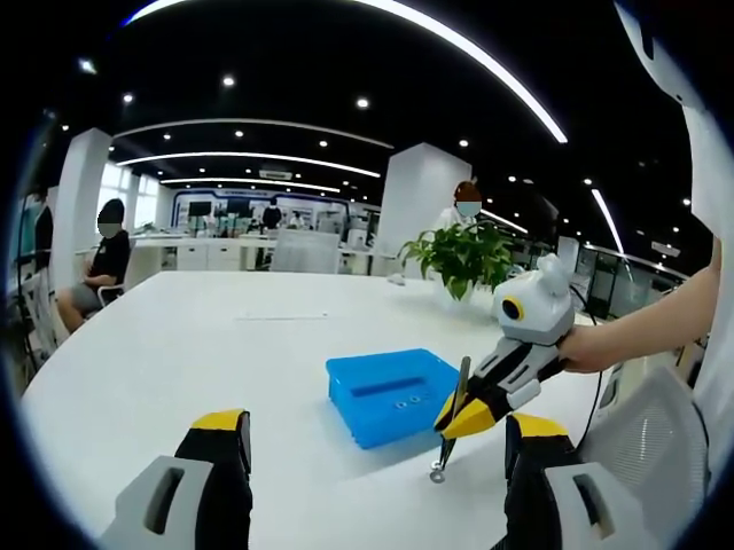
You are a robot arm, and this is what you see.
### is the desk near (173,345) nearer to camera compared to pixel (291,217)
Yes.

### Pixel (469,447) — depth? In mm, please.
242 mm.

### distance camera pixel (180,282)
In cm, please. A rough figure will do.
67 cm.

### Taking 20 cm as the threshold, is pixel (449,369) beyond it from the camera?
Yes.

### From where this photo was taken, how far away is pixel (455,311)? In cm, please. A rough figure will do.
85 cm.

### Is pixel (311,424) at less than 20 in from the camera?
Yes.

